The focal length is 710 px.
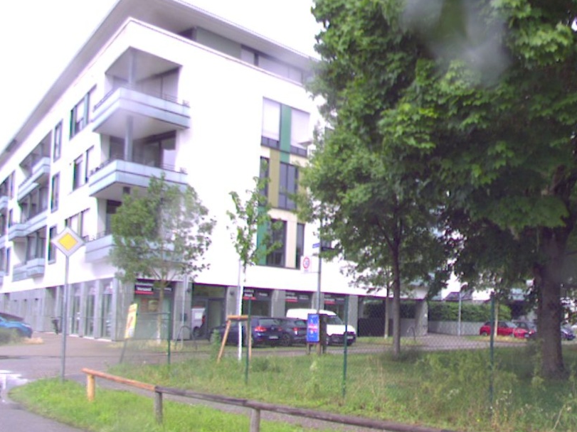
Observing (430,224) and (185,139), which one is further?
(185,139)

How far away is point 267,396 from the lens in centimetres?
1264

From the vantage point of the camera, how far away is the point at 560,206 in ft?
25.9

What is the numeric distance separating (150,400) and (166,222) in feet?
67.2

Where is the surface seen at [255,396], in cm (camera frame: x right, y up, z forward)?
(-57, -313, 1274)

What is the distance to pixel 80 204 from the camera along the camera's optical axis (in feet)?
150

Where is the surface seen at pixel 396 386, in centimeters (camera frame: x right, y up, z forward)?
(232, -359, 1509)

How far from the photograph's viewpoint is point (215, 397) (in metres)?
13.3

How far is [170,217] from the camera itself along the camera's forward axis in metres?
31.9

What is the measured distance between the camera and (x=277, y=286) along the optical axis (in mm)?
43961

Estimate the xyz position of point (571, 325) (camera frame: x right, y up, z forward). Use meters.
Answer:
(8.83, -3.32, 20.94)

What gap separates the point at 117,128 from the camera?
4027 cm

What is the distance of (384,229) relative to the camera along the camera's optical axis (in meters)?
23.0

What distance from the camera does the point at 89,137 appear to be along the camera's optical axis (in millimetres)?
45058

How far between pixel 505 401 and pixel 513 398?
76 centimetres

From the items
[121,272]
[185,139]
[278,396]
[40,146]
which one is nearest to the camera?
[278,396]

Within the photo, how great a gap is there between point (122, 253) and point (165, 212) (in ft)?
9.14

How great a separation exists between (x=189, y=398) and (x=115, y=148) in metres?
33.2

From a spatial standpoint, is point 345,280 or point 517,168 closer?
point 517,168

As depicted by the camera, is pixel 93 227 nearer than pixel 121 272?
No

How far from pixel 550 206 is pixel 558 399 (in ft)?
21.4

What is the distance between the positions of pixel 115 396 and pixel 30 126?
5947 cm

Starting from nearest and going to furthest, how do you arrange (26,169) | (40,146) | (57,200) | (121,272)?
(121,272)
(57,200)
(40,146)
(26,169)
